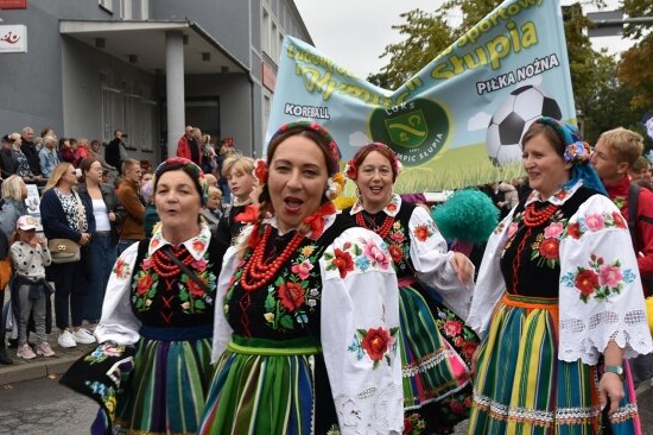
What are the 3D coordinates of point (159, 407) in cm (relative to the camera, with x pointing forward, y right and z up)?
(338, -68, -77)

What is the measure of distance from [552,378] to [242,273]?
150 cm

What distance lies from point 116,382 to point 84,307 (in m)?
6.45

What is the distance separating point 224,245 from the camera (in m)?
3.69

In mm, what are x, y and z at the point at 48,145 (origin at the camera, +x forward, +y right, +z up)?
(15685, -5259, 1360)

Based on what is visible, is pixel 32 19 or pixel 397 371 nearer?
pixel 397 371

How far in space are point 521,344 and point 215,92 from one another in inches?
1096

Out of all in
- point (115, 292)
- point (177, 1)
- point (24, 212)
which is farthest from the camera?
point (177, 1)

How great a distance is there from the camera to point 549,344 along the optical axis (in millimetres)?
3583

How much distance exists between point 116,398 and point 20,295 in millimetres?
5399

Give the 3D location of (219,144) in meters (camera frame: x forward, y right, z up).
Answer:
(29.53, -3.79, 2.57)

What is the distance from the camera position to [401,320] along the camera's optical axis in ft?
14.5

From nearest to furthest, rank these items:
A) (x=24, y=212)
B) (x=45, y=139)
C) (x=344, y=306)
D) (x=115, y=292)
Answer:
1. (x=344, y=306)
2. (x=115, y=292)
3. (x=24, y=212)
4. (x=45, y=139)

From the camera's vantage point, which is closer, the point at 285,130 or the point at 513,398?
the point at 285,130

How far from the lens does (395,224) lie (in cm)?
473

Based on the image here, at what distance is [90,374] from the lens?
3286 millimetres

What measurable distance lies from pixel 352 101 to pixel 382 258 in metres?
3.39

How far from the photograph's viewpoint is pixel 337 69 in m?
6.00

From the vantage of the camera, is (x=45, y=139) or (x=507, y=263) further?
(x=45, y=139)

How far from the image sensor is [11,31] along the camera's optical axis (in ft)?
53.2

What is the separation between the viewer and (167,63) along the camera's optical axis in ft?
67.6

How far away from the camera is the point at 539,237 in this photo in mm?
3727

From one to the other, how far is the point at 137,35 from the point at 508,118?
56.7ft
